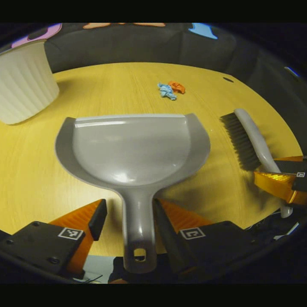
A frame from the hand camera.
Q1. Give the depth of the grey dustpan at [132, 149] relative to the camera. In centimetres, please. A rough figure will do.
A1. 19

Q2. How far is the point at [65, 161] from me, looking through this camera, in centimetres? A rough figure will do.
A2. 14

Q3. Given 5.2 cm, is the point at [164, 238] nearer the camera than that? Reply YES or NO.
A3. NO.

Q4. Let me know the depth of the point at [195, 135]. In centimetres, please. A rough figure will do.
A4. 20

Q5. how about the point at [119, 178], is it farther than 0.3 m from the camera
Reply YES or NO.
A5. NO.

